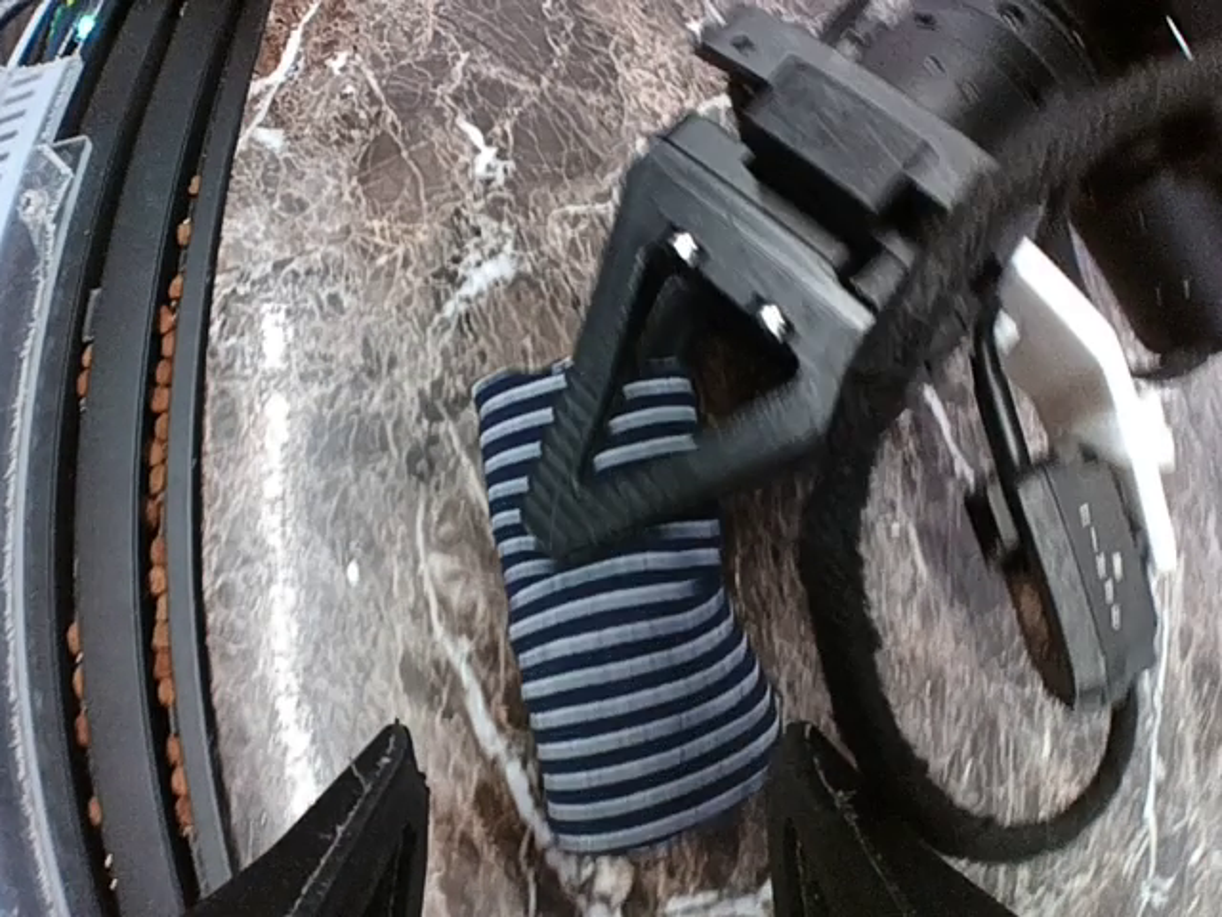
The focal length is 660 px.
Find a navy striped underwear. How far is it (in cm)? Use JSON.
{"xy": [652, 705], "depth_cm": 12.1}
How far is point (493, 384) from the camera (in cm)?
14.4
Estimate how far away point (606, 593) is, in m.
0.126
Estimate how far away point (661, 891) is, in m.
0.147
